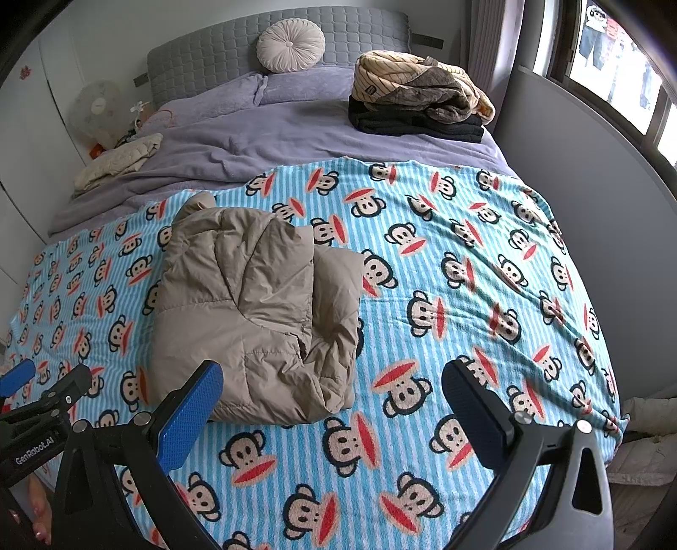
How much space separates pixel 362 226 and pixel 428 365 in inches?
10.88

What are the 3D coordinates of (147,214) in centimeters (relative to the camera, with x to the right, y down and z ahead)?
(-48.6, -19.3, 52.3)

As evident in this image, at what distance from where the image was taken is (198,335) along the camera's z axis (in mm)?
259

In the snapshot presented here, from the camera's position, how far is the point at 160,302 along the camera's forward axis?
0.295 meters

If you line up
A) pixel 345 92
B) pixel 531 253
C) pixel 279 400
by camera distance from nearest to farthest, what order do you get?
pixel 279 400 → pixel 531 253 → pixel 345 92

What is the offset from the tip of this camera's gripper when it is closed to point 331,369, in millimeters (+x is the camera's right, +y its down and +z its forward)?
(-3, 51, 140)

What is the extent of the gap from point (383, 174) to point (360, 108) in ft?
1.269

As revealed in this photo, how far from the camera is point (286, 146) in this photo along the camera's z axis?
2.093ft

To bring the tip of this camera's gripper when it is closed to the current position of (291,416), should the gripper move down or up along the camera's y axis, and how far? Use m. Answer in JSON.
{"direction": "down", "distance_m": 0.084}

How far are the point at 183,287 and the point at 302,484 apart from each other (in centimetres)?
29.9

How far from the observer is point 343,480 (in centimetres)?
26.1

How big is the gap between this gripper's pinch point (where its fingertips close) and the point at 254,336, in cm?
16.3

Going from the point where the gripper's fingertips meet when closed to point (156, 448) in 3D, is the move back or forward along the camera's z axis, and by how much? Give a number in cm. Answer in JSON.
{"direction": "back", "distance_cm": 7.3}

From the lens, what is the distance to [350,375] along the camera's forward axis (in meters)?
0.306

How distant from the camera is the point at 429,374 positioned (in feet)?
1.110

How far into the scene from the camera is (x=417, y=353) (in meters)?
0.355

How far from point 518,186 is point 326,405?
0.683m

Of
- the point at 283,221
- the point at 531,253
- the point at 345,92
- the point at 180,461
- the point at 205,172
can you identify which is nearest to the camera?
the point at 180,461

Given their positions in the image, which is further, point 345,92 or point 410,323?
point 345,92

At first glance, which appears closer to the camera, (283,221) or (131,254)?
(283,221)

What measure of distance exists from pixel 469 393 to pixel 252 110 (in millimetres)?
1095

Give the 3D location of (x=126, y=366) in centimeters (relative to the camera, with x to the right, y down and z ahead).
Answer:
(-38.3, 14.3, 34.6)

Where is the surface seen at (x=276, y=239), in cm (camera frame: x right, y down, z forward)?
(-6.7, -5.8, 29.7)

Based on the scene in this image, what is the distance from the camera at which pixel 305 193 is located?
1.762ft

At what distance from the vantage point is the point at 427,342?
36.5 cm

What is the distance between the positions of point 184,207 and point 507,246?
0.631 metres

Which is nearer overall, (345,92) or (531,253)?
(531,253)
